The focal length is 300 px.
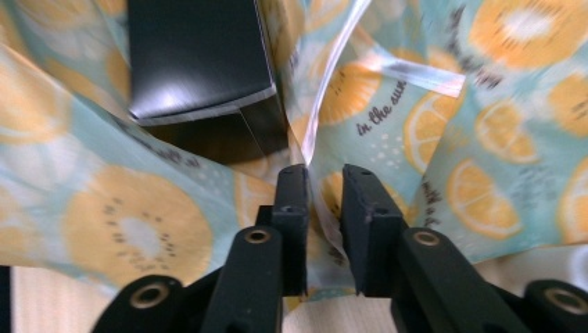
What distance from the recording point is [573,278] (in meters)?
0.103

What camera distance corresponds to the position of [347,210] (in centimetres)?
9.3

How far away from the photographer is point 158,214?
0.099 m

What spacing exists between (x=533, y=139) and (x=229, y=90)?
0.119 m

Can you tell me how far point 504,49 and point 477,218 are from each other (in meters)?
0.085

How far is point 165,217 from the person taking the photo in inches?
3.92

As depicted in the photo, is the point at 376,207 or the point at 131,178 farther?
the point at 131,178

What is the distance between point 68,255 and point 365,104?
0.121m

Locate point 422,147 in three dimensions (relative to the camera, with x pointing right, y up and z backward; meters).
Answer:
(0.045, 0.007, -0.105)

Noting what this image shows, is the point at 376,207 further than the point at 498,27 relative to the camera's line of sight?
No

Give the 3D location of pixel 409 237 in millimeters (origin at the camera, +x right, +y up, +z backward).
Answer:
(27, -16, -69)

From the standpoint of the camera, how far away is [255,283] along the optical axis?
0.056 meters

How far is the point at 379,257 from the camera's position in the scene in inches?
3.01

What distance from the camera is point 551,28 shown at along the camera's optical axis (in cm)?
13.7

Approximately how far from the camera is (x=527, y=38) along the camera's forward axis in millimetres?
139

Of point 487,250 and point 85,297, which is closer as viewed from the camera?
point 487,250

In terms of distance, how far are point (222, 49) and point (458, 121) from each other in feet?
0.328
